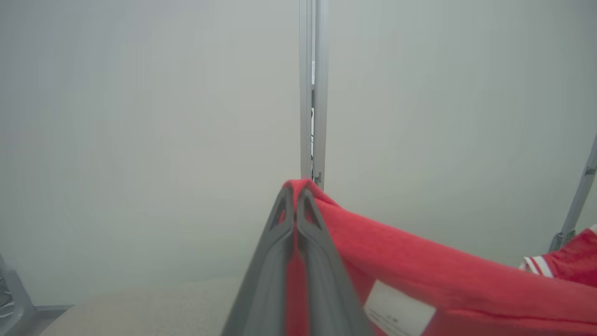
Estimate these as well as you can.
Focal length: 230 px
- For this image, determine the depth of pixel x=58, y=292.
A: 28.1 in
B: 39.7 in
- A
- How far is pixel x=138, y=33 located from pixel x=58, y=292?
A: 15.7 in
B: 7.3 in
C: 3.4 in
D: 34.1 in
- D
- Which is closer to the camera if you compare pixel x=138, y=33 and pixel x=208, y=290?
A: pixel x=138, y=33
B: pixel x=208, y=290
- B
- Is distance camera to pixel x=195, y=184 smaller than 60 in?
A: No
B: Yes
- B
